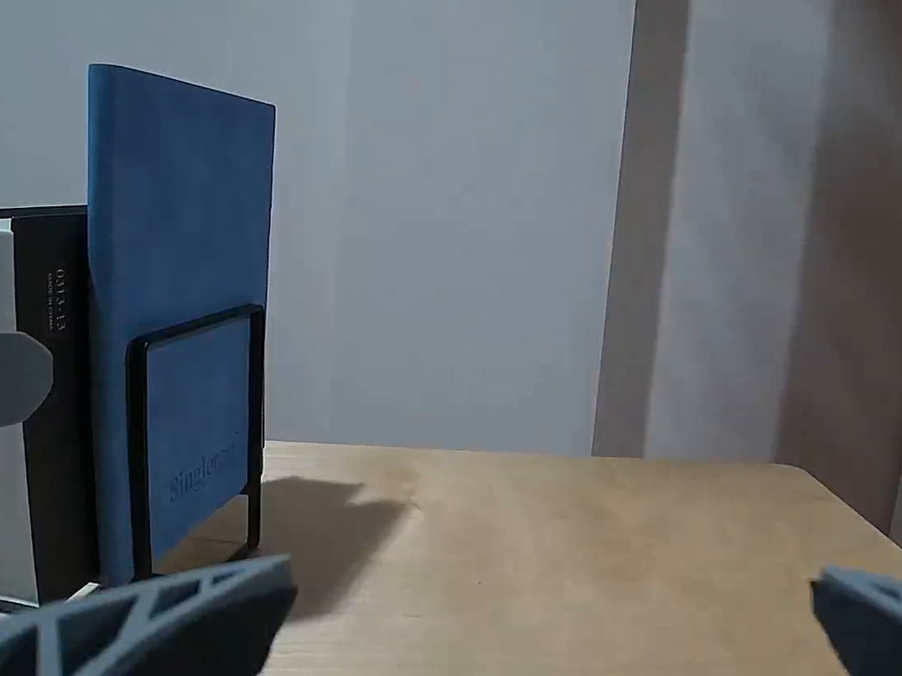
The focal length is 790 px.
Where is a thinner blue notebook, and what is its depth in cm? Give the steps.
Location: (177, 152)
Opposite edges: (178, 543), (181, 82)
Apparent size = √((181 − 178)² + (543 − 82)²) = 461 px
Real size ≈ 20.9 cm
Depth = focal length × real size / apparent size = 790 × 20.9 / 461 = 35.8 cm
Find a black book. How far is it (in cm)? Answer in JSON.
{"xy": [17, 511], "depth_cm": 27.5}
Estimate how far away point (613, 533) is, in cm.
51.3
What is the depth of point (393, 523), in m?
0.499
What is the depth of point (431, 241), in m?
1.417
